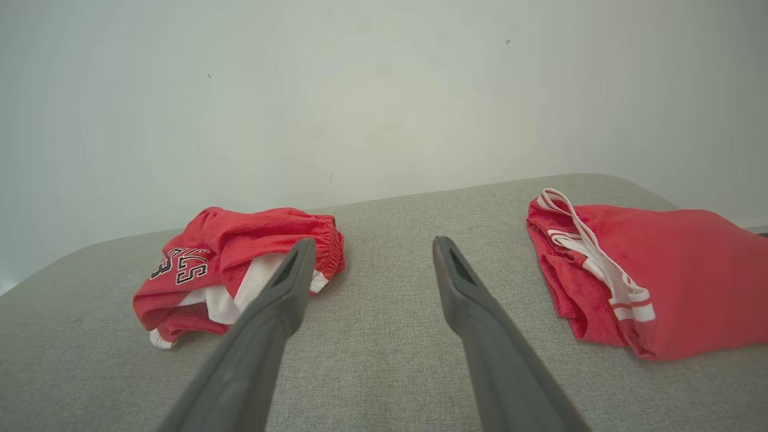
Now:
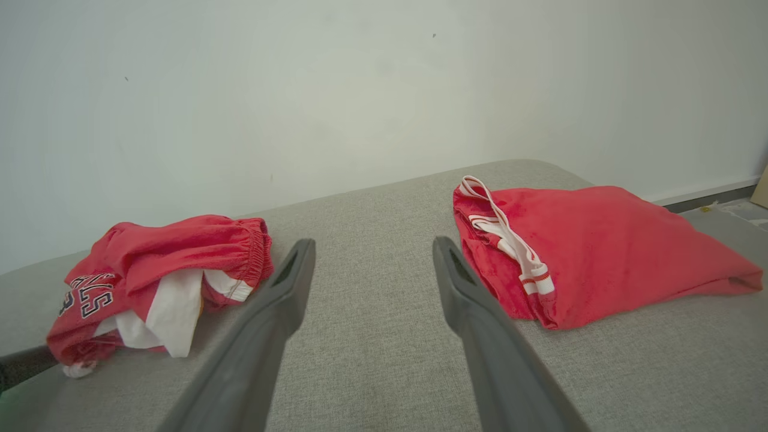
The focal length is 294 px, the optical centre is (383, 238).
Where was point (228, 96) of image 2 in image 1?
[301, 97]
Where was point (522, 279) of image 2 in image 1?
[612, 303]
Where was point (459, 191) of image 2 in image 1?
[536, 203]
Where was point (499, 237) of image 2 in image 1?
[585, 256]
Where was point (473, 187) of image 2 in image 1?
[553, 200]
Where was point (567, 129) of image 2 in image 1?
[646, 144]
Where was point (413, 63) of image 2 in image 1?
[484, 70]
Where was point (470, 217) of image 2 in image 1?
[549, 232]
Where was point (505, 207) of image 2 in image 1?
[590, 225]
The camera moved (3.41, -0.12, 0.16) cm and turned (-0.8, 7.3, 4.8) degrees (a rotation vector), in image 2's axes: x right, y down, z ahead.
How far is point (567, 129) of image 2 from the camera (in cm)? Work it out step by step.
Same point in image 1: (646, 144)
Lens distortion: too large to triangulate
Depth by eye ~ 62.8 cm
